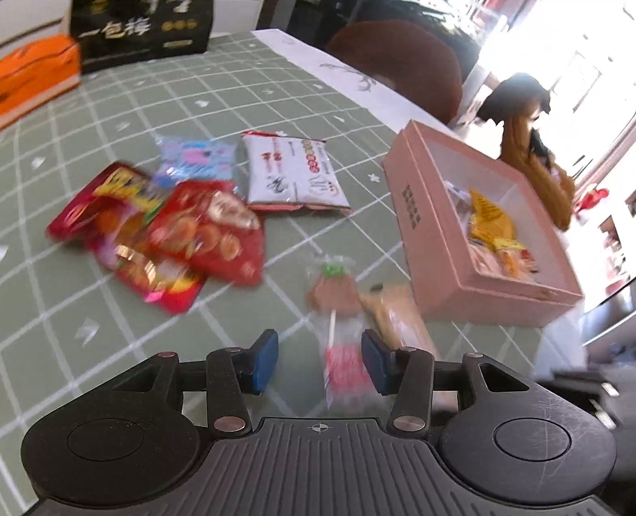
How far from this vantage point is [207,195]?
0.673 feet

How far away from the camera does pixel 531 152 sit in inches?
58.37

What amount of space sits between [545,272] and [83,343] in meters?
0.444

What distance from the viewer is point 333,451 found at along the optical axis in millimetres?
49

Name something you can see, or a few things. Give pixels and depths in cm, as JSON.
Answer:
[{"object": "wrapped lollipop", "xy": [334, 294], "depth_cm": 21.3}, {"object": "white packet", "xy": [293, 173], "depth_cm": 25.2}, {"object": "blue packet", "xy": [195, 156], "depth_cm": 23.0}, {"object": "pink box", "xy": [447, 237], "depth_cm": 21.2}, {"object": "black carton", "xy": [142, 31], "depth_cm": 30.3}, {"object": "long tan snack bar", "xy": [399, 319], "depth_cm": 20.7}]

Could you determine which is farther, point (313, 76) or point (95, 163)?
point (313, 76)

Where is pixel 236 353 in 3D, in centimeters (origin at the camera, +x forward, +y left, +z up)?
(10.0, 2.9, -3.3)

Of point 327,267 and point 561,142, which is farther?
point 561,142

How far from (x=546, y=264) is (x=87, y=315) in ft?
1.455

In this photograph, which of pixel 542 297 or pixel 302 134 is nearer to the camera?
pixel 542 297

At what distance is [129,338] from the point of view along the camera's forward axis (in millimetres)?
152

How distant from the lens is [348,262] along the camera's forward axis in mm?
239

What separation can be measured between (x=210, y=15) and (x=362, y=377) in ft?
1.773

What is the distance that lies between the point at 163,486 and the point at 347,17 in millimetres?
2537

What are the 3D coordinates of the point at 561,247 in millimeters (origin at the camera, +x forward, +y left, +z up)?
(273, -286, 14)

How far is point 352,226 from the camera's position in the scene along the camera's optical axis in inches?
10.37

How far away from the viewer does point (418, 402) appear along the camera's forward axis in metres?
0.063

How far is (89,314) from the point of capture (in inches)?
5.87
